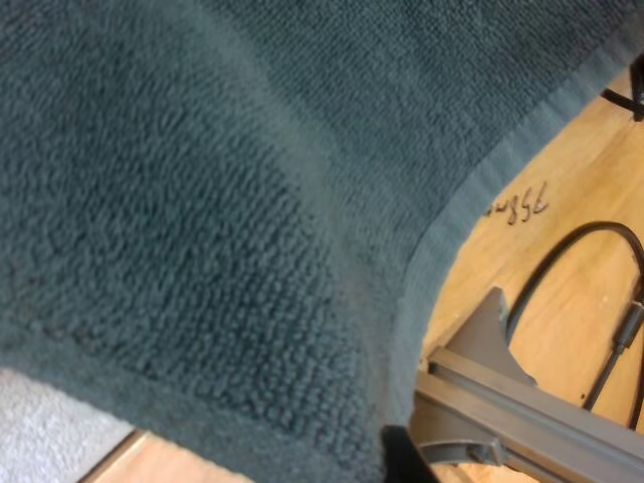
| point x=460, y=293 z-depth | 33.2 cm |
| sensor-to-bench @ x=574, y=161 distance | 38.0 cm |
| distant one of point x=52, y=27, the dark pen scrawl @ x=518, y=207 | The dark pen scrawl @ x=518, y=207 |
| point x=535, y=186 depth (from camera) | 35.7 cm |
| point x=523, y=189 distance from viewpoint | 34.8 cm |
